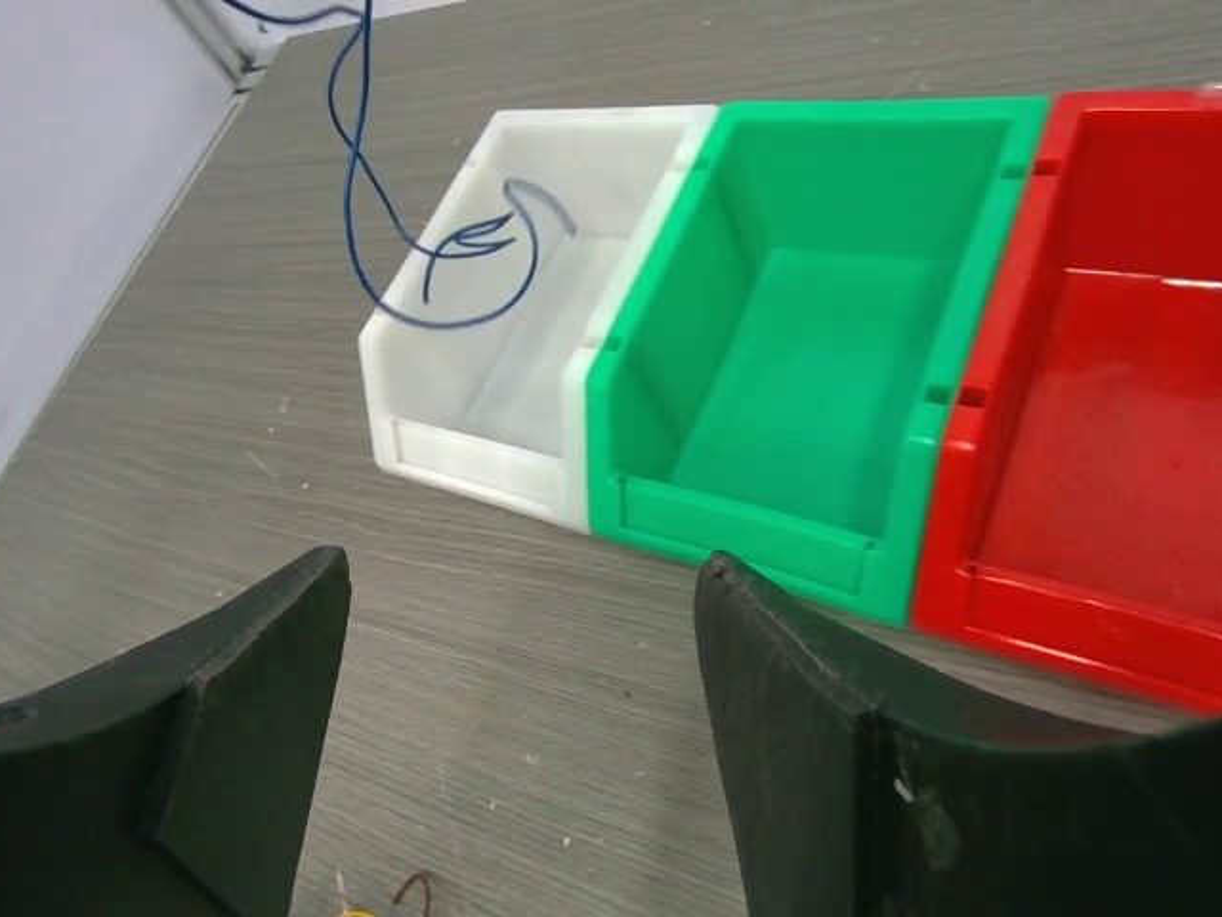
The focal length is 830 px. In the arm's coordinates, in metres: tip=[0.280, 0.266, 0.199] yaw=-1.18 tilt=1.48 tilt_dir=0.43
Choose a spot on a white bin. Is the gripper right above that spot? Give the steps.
White bin: pixel (478, 402)
Where the gripper would land: (747, 787)
Error right in the image ≈ -0.107 m
Error up in the image ≈ 0.201 m
Image right, in the arm's axes = (cos(yaw), sin(yaw)) = (cos(-1.18), sin(-1.18)) = (0.381, -0.925)
Image up, in the arm's axes = (-sin(yaw), cos(yaw)) = (0.925, 0.381)
Move = error right · image right + error up · image up = -0.107 · (0.381, -0.925) + 0.201 · (0.925, 0.381) = (0.145, 0.176) m
Target = tip + move = (0.280, 0.266) + (0.145, 0.176) = (0.425, 0.442) m
Length of the move = √(0.145² + 0.176²) = 0.228 m
Lined up (within 0.02 m)? 0.228 ≥ 0.02, so no
